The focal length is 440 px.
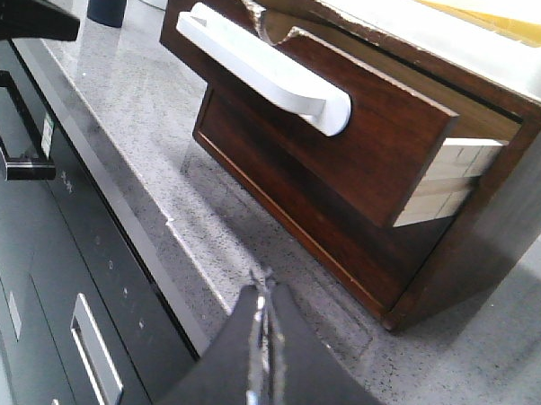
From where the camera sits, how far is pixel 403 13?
35.2 centimetres

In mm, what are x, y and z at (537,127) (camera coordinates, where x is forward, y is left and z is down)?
(287, -172, -48)

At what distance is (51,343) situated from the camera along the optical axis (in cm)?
71.1

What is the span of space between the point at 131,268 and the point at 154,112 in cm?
23.1

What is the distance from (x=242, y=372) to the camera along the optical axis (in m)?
0.07

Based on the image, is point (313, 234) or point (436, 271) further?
point (313, 234)

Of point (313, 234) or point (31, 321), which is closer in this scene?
point (313, 234)

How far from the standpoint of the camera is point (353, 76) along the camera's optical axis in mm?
276

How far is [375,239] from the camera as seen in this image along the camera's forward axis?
0.37 metres

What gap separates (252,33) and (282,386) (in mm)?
316

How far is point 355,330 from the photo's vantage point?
36.2 centimetres

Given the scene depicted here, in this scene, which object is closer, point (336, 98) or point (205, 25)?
point (336, 98)

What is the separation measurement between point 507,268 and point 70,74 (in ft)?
1.98

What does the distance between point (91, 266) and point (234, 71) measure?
0.36 meters

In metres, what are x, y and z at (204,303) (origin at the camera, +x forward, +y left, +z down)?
(0.354, 0.053, 0.081)

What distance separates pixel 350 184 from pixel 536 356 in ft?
0.98

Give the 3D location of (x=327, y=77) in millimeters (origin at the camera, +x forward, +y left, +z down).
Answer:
(292, -38, -83)

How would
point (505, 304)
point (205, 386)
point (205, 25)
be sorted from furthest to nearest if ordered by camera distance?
point (505, 304) > point (205, 25) > point (205, 386)

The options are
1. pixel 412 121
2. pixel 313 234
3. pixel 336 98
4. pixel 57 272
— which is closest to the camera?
pixel 412 121

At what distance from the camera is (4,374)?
1001 mm

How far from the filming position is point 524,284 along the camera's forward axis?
0.56 metres

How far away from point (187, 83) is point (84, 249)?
0.33m

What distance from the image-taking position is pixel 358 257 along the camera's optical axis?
1.275 ft
